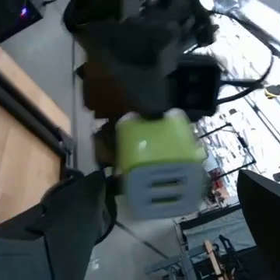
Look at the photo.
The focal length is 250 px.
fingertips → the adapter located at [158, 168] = 1.7 centimetres
